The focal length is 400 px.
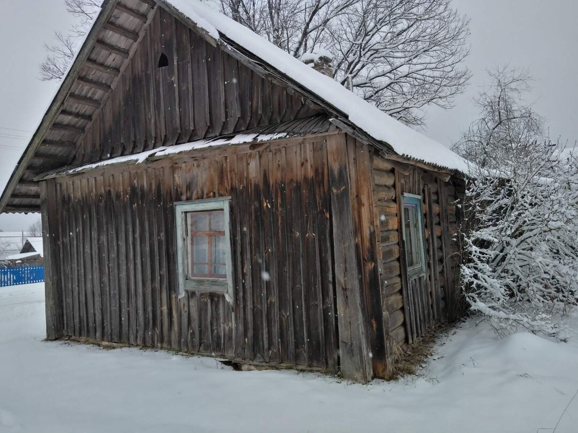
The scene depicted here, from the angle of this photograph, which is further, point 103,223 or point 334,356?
point 103,223

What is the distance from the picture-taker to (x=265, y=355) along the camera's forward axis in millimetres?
5242

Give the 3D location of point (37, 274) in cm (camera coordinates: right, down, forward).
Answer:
(-1254, 290, 2017)

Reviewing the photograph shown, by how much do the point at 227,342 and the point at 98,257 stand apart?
10.2 feet

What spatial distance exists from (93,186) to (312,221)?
4362 millimetres

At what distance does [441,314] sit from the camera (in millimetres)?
7328

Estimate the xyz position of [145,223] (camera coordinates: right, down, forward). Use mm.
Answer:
(-2290, 116, 6465)

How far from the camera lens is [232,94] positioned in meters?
5.75

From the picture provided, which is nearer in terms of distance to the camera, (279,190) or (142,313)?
(279,190)

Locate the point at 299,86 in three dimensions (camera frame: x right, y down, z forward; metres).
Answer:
(0.13, -1.52, 4.73)

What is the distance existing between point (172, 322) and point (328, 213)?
122 inches

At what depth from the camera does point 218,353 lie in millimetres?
5656

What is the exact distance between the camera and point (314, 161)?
4996mm

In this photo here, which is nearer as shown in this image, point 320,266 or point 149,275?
point 320,266

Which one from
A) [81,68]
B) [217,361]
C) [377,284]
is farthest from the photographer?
[81,68]

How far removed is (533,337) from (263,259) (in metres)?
3.42

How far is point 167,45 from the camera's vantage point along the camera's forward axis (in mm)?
6453

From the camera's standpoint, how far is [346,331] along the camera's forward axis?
15.3ft

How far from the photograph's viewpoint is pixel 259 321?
5.33 m

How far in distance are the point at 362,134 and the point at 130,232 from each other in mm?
4276

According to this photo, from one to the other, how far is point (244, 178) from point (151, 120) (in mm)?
2239

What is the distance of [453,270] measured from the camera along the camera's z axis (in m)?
8.08

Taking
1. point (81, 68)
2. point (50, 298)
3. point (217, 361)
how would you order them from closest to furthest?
1. point (217, 361)
2. point (81, 68)
3. point (50, 298)
